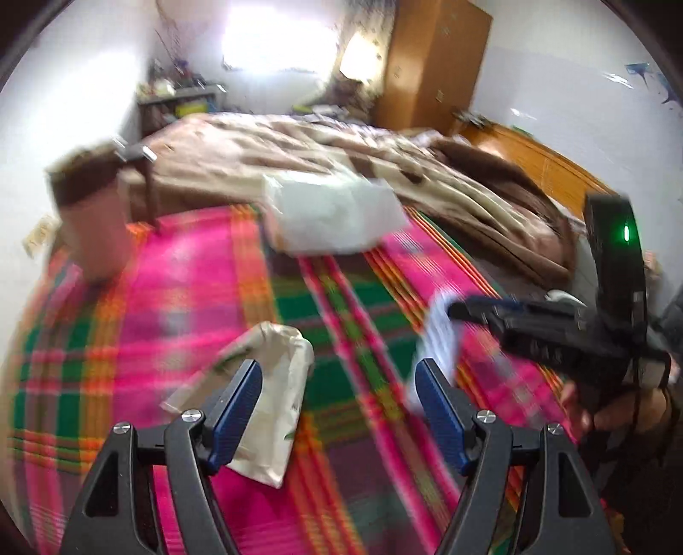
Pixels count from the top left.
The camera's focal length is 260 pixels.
the spot at pixel (135, 256) distance from lens	22.5 centimeters.
the spot at pixel (452, 110) distance from lens	159.2 centimeters.
camera proximity the spot at pixel (197, 193) vs the spot at pixel (243, 422)	The spot at pixel (243, 422).
depth of the spot at pixel (496, 295)	29.5 centimeters.
the spot at pixel (321, 337) depth from viewpoint	20.8 centimeters.
measured distance the spot at pixel (243, 422) to the spot at pixel (496, 295)	32.1 centimeters.
lens-to-spot at pixel (535, 265) distance	61.8 centimeters.
Euclidean the spot at pixel (197, 193)–the spot at pixel (321, 337)	38.5 centimeters.
